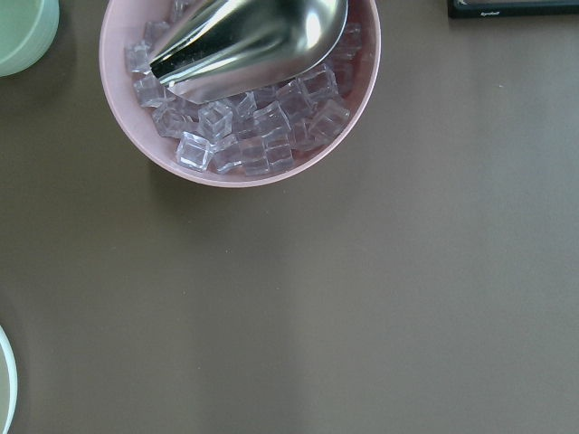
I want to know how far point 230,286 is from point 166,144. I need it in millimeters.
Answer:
137
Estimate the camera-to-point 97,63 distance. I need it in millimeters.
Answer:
396
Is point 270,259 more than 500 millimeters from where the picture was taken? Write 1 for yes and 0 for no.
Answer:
0
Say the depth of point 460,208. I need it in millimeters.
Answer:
364
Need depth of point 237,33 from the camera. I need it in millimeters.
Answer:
293
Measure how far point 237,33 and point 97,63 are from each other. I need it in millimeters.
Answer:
180
